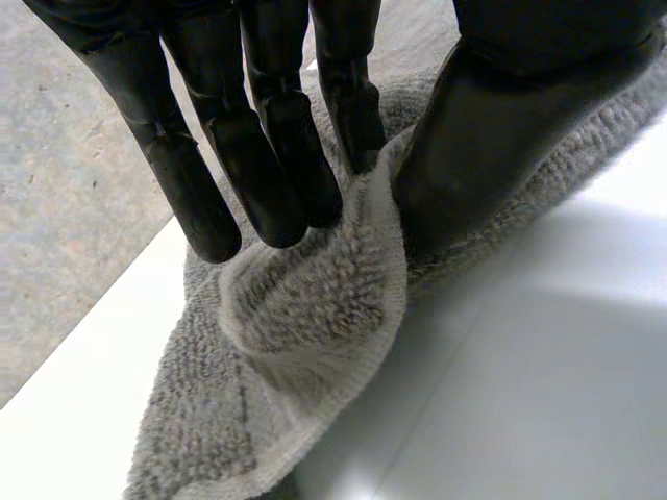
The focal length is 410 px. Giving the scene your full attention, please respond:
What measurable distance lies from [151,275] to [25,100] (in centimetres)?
25.7

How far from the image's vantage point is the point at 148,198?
0.558 m

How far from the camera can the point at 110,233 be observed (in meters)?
0.538

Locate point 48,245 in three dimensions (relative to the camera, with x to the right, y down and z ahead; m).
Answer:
(-0.354, -0.010, 0.502)

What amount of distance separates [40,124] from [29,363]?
292 mm

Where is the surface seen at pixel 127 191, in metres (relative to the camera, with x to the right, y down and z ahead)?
(-0.277, -0.083, 0.544)

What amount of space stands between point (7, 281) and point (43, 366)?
0.110 meters

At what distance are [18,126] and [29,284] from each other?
0.189 m

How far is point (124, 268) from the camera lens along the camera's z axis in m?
0.548

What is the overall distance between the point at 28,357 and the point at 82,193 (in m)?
0.214

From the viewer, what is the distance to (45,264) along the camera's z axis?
50.1 cm

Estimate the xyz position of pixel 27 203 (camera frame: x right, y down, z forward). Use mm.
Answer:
(-369, -60, 487)

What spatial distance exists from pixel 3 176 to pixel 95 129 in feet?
0.377

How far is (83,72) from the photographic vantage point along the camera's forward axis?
0.507 meters

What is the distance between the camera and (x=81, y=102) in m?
0.509

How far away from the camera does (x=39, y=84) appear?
19.06 inches

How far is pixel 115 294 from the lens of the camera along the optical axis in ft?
1.664

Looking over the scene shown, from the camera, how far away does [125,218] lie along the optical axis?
54.5cm
